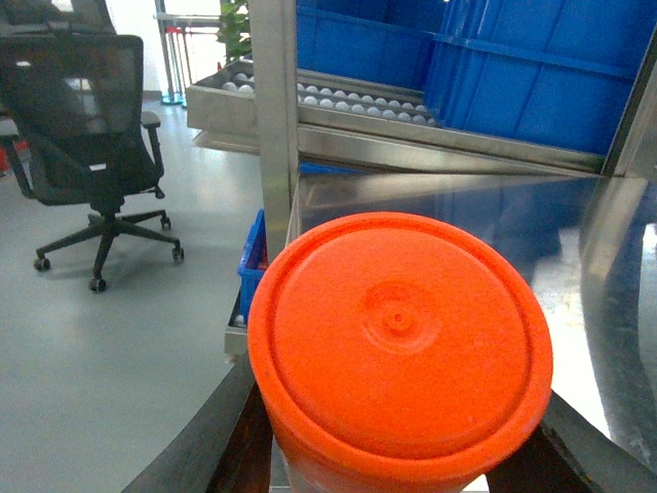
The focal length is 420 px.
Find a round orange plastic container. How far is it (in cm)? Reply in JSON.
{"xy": [399, 344], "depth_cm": 6.5}
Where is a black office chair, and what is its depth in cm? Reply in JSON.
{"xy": [87, 135], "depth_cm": 160.9}
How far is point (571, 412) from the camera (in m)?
0.070
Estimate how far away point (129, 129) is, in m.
1.674
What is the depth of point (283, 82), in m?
0.647
